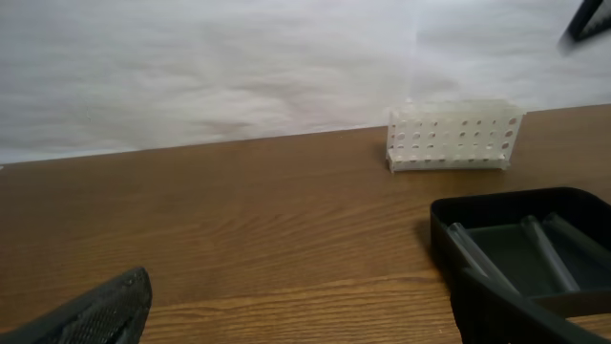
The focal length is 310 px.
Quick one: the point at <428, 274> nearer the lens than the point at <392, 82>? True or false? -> true
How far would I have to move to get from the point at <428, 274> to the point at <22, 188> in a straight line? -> 63.8 centimeters
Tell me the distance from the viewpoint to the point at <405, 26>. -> 55.9 centimeters
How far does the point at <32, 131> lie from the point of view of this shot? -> 58.7 centimeters
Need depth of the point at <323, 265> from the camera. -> 33.0 centimeters
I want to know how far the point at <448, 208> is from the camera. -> 34.7 centimeters
